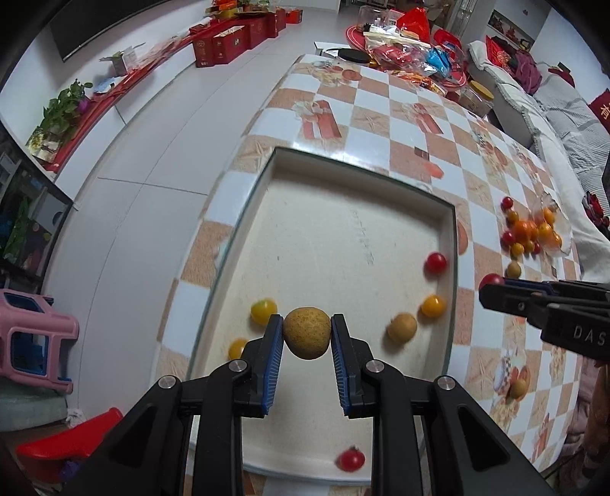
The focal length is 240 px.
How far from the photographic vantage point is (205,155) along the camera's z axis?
3.136 feet

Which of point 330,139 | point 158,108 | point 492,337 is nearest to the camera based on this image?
point 492,337

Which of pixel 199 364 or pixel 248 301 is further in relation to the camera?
pixel 248 301

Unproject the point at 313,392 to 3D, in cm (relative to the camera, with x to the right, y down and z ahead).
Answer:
(0.5, 11.5, 18.1)

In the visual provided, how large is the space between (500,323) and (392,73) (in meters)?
0.765

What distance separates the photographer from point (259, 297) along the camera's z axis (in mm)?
204

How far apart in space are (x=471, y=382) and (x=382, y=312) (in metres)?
0.149

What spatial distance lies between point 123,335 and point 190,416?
93.7 cm

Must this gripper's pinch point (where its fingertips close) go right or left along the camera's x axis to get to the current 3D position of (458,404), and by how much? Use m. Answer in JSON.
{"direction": "right", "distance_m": 0.048}

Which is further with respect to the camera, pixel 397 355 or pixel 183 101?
pixel 183 101

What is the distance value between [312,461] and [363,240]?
0.224 m

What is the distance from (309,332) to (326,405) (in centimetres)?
11.9

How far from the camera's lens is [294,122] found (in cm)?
28.4

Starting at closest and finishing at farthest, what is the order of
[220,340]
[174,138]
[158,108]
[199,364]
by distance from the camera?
[199,364] → [220,340] → [174,138] → [158,108]

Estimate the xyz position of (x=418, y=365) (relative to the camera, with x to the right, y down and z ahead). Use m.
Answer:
(0.109, 0.103, 0.197)

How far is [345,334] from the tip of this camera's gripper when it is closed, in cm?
3.5

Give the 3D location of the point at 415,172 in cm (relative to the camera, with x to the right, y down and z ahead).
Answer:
(14.7, -11.9, 28.0)

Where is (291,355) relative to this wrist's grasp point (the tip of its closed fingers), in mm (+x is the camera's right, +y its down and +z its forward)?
(-13, 46, 60)

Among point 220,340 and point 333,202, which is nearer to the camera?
point 220,340

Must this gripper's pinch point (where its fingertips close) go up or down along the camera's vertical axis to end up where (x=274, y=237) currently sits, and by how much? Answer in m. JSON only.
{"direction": "up", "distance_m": 0.057}

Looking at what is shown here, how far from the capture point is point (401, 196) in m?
0.242

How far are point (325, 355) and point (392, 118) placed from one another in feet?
1.193

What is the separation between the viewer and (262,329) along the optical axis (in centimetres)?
19.6

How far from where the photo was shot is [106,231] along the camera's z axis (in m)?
0.793

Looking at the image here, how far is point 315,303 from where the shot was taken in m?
0.207

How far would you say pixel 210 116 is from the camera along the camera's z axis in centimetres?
105.0

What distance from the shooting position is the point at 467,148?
32.0 centimetres
